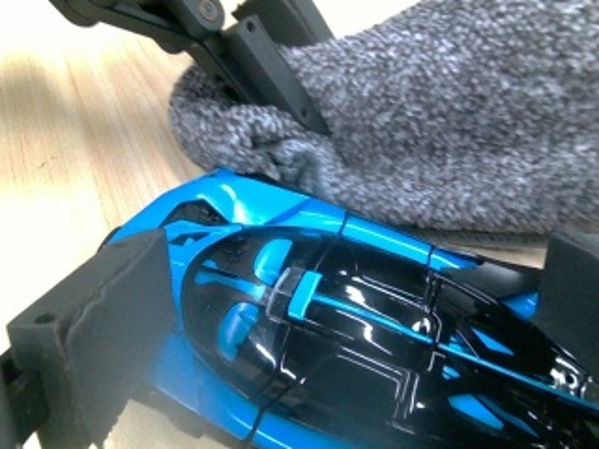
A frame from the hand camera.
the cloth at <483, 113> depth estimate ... 10 cm
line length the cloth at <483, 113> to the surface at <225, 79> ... 7 cm
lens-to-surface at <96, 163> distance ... 15 cm
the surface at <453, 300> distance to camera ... 9 cm
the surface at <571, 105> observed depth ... 9 cm
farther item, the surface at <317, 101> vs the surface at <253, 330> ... the surface at <317, 101>
